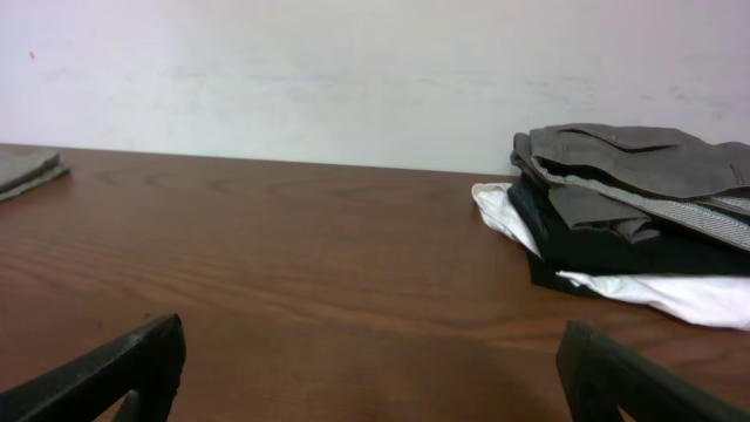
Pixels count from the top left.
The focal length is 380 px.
What lateral correction lines the TCP up with the fabric at [707, 300]? Use centimeters. Digits only. Count left as positive.
-28.0
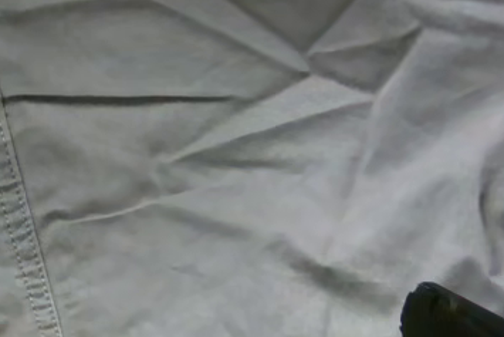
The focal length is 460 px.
What lateral correction lines the TCP up with the grey cloth at [274, 94]? Use centimeters. Digits only. Positive means left.
-3.5
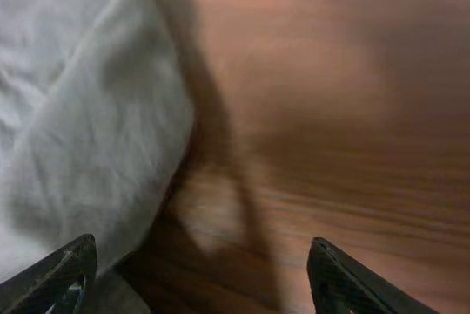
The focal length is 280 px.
What lateral correction lines the TCP up with the fabric at [61, 113]? Use centimeters. Digits only. Positive means left.
8.7
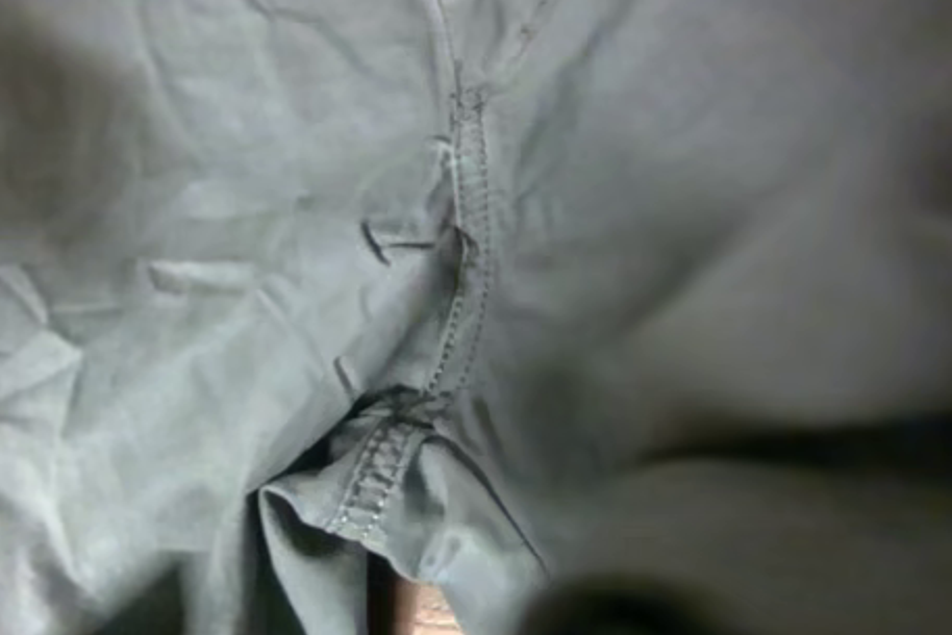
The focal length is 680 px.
What lateral correction lines the TCP up with the grey cloth at [519, 290]? Use centimeters. Digits only. Use signs: + is left.
-3.7
